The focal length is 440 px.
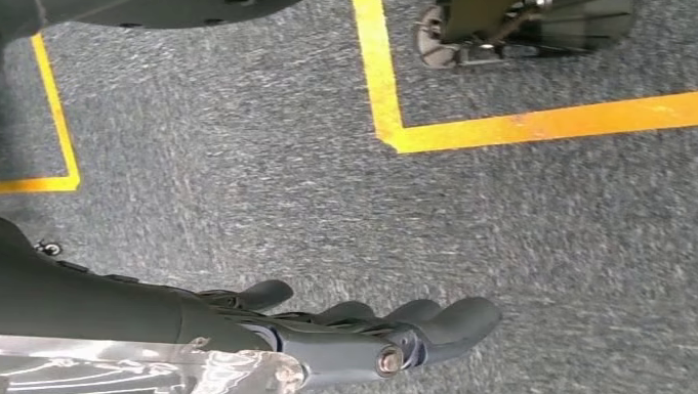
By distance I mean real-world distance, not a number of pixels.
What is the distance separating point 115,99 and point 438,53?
680 mm

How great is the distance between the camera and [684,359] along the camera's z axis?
53.8 centimetres

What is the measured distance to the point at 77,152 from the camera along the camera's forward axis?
986mm

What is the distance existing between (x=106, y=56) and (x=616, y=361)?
1.049m

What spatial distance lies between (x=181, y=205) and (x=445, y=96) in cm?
54.8

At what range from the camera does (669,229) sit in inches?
20.73

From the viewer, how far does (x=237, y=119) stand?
0.781m

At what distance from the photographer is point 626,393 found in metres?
0.572

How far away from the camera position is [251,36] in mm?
745

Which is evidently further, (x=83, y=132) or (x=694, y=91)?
(x=83, y=132)

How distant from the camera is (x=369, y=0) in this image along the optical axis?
2.117 ft

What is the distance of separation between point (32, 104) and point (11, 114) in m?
0.091

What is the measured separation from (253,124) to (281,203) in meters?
0.145

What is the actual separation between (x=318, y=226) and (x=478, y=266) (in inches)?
10.38

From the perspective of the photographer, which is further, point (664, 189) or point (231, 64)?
point (231, 64)

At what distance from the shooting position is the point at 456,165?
2.057 feet

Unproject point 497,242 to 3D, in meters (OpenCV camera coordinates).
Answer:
(0.207, 0.063, 0.616)

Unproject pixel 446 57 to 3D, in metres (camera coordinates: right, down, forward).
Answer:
(0.132, -0.189, 0.605)

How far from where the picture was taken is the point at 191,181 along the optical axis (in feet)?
2.787

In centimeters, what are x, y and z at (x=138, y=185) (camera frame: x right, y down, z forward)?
(-43.9, -2.3, 91.6)
